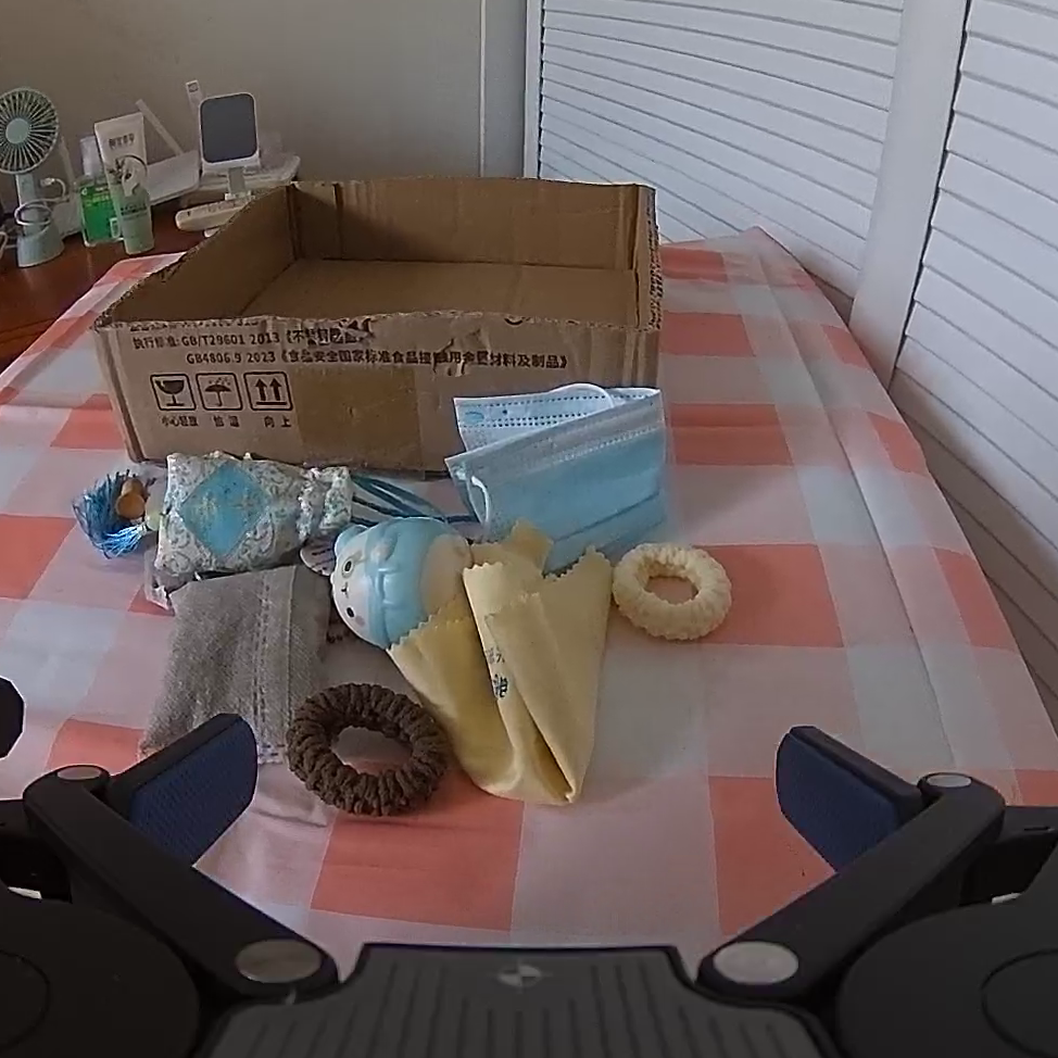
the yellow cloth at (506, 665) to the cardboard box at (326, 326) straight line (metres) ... 0.16
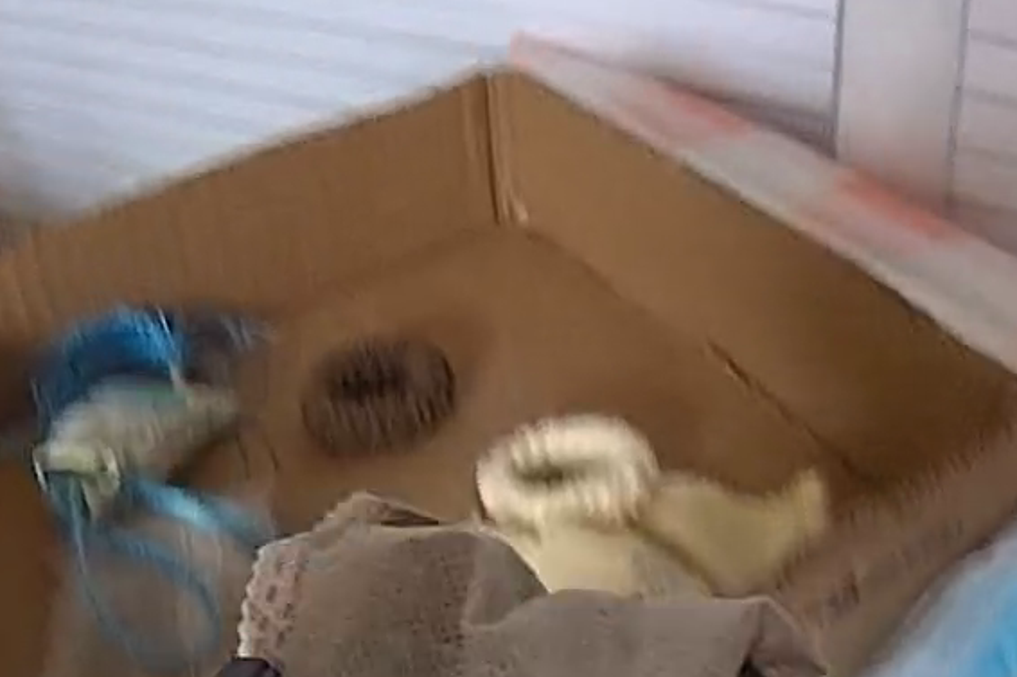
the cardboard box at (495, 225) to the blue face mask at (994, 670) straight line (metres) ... 0.26
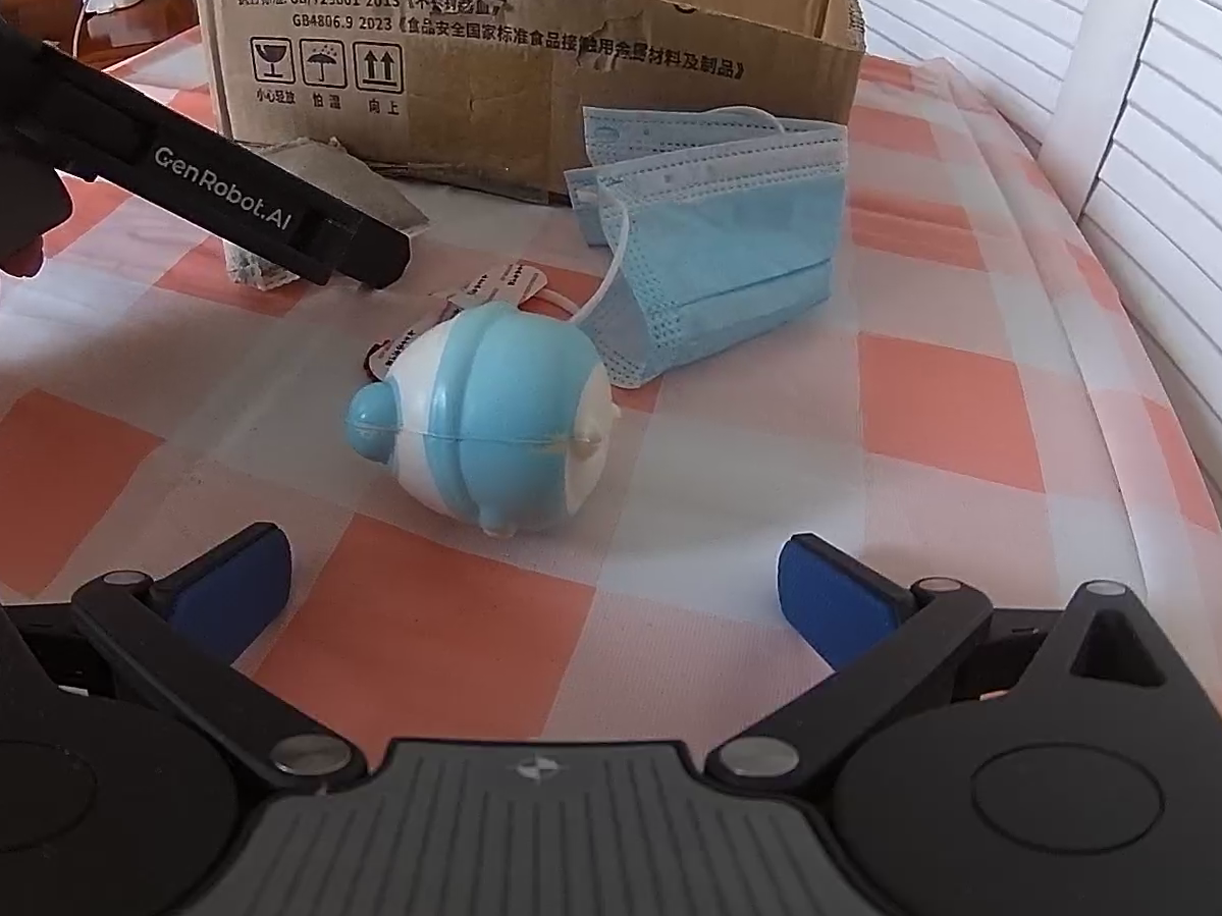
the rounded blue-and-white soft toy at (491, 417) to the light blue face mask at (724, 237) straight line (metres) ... 0.10
